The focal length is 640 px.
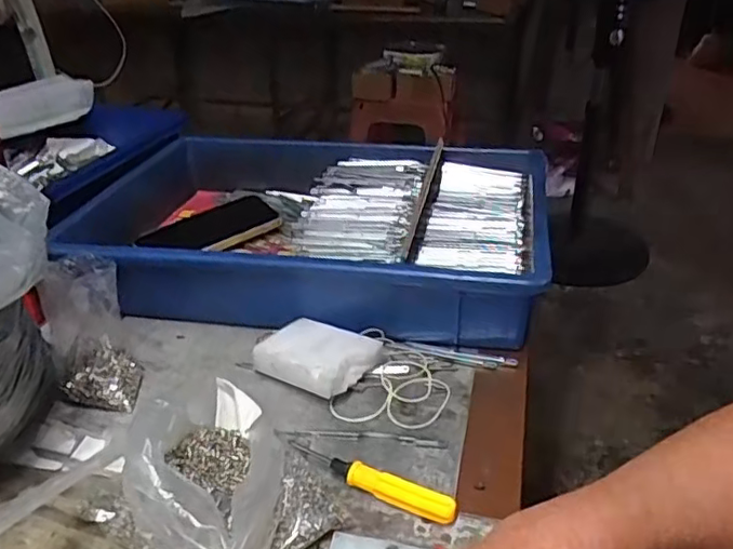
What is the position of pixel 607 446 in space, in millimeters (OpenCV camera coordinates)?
(469, 336, 1247)

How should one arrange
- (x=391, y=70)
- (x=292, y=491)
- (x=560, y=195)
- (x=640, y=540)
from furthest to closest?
(x=560, y=195), (x=391, y=70), (x=292, y=491), (x=640, y=540)

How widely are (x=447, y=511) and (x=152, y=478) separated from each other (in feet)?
0.55

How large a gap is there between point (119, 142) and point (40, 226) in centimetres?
52.7

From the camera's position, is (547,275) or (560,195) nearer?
(547,275)

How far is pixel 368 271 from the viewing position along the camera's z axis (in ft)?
1.59

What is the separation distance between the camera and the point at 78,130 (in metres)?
0.82

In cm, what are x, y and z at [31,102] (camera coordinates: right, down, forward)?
(-40.5, -20.9, 77.3)

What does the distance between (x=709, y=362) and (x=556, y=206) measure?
84.1 centimetres

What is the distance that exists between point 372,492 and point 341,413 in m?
0.08

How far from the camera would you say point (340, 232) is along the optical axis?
0.61m

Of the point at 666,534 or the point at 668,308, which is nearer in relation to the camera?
the point at 666,534

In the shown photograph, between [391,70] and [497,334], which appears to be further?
[391,70]

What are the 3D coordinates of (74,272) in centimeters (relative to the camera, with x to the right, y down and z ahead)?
(-21.3, -0.1, 46.6)

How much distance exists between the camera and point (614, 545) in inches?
9.97

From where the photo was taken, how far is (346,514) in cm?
37.8

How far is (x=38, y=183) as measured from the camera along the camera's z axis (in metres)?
0.66

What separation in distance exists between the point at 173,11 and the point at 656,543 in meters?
1.95

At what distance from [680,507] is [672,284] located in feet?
5.21

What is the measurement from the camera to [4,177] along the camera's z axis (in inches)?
15.14

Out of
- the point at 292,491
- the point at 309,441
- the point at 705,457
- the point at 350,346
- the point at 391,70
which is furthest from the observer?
the point at 391,70

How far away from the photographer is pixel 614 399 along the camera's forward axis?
1.37 metres

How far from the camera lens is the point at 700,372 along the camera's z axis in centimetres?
138.7
